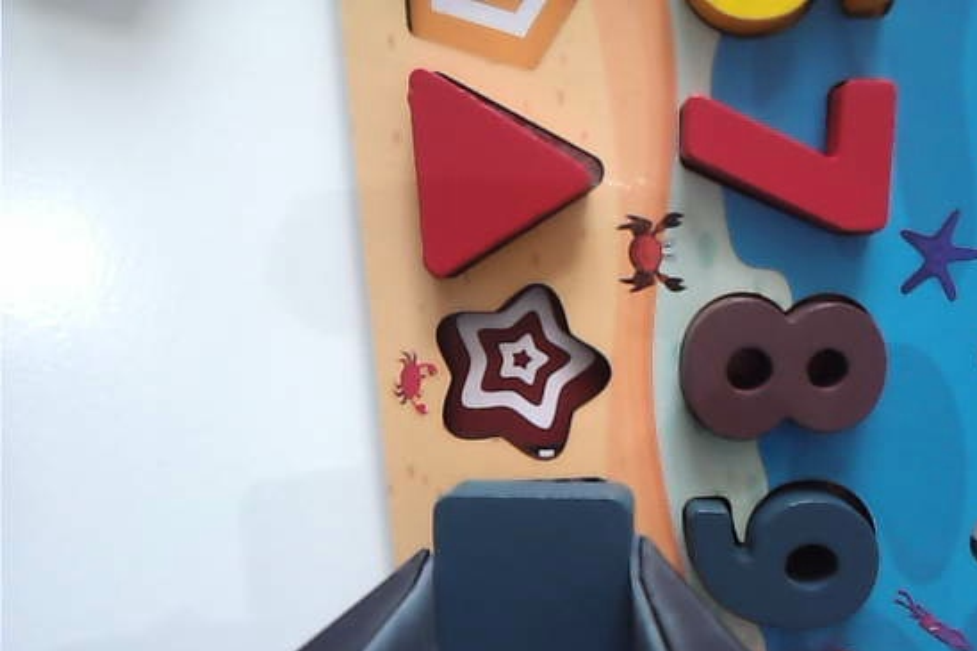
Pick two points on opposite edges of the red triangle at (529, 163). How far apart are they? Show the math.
Physical size ≈ 3.4 cm
Opposite edges: (417, 174), (595, 158)
Size in pixels = √((595 - 417)² + (174 - 158)²) = 179 px
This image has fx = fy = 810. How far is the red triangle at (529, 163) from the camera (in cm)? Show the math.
Depth = focal length · physical size / size in pixels = 810 · 3.4 / 179 = 15.4 cm
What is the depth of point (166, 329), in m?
0.16
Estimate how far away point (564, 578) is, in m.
0.11
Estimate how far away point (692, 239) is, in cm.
15.9
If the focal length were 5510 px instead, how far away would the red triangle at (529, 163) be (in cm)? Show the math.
Depth = focal length · physical size / size in pixels = 5510 · 3.4 / 179 = 104.7 cm
